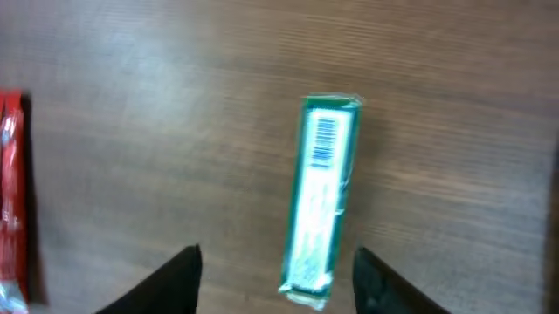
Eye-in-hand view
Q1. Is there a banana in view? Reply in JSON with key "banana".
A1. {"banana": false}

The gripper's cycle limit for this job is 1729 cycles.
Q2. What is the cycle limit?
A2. The cycle limit is 1729 cycles.

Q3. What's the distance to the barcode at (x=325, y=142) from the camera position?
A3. 5 in

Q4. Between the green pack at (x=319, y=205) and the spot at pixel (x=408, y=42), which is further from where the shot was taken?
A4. the spot at pixel (x=408, y=42)

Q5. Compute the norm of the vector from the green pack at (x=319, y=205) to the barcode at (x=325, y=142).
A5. 1 in

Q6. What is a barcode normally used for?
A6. Scanning to identify a product

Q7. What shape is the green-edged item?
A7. Long, thin rectangle

